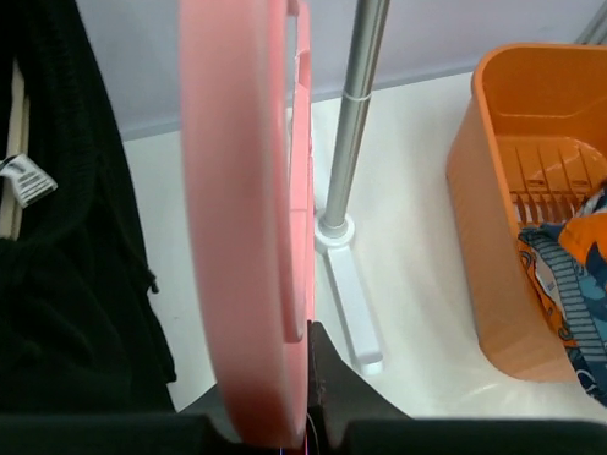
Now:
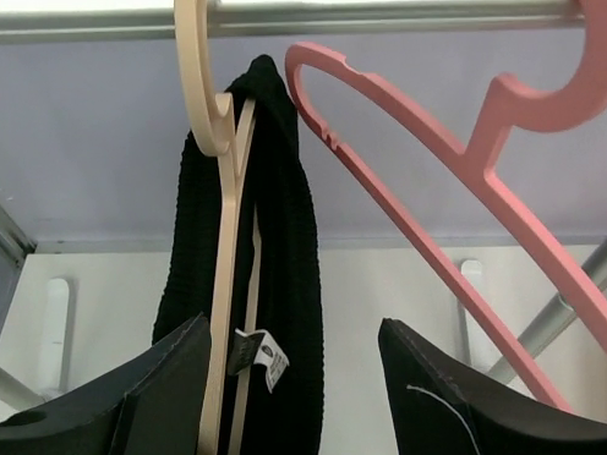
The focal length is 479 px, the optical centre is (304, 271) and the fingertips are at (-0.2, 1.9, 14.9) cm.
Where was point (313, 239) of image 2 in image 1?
[72, 64]
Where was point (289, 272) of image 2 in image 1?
[52, 103]
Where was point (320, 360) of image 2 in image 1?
[87, 179]
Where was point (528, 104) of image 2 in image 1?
out of view
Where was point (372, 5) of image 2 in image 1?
out of view
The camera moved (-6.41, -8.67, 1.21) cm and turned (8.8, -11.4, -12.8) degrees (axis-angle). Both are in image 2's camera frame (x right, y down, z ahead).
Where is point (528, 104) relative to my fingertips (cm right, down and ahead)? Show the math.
In image 1: out of view, so can't triangulate
Depth by eye ≈ 18.5 cm
Right of the camera ≈ 8.8 cm
Down from the camera ≈ -6.5 cm
From the fingertips = (right, down, depth) - fingertips = (8.8, -6.5, 18.5) - (-0.2, 1.9, 14.9) = (9.0, -8.4, 3.6) cm
Between the fingers? no
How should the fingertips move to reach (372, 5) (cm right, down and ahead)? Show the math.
In image 1: out of view, so can't triangulate
Depth by eye ≈ 15.8 cm
Right of the camera = (x - centre x) * depth / focal length = (372 - 304) * 15.8 / 479 = 2.2 cm
Down from the camera = (y - centre y) * depth / focal length = (5 - 271) * 15.8 / 479 = -8.8 cm
From the fingertips = (right, down, depth) - fingertips = (2.2, -8.8, 15.8) - (-0.2, 1.9, 14.9) = (2.4, -10.7, 0.9) cm
Between the fingers? no
